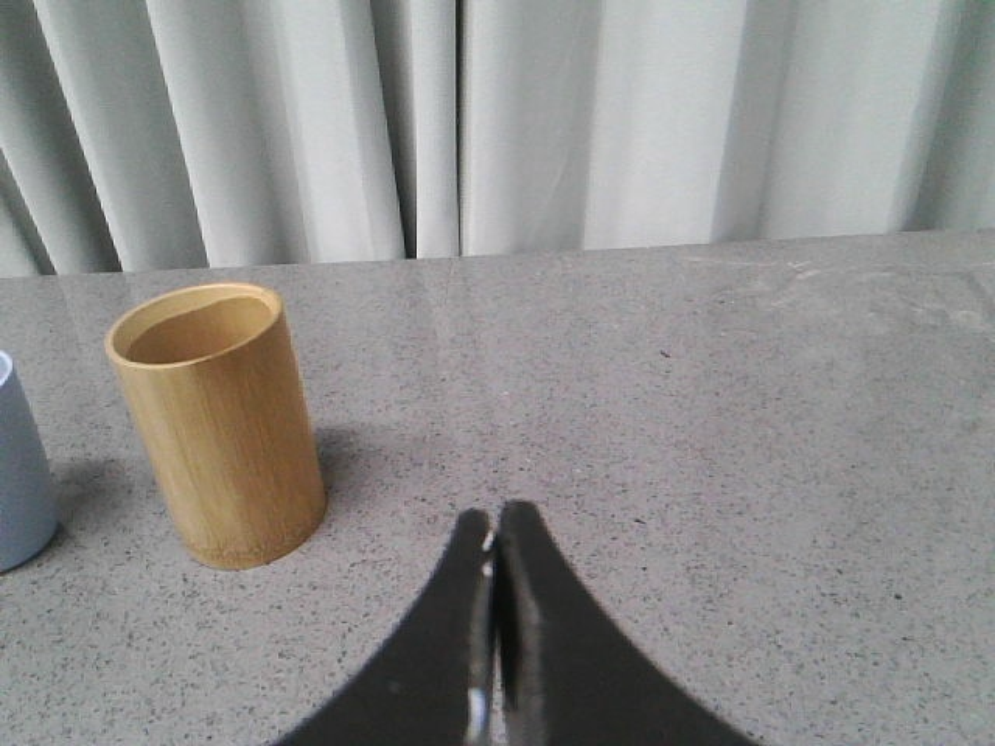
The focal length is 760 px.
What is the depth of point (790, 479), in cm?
43.8
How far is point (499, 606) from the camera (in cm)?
8.7
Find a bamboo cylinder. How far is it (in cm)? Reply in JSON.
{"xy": [218, 418], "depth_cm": 35.0}
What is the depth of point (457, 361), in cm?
56.6
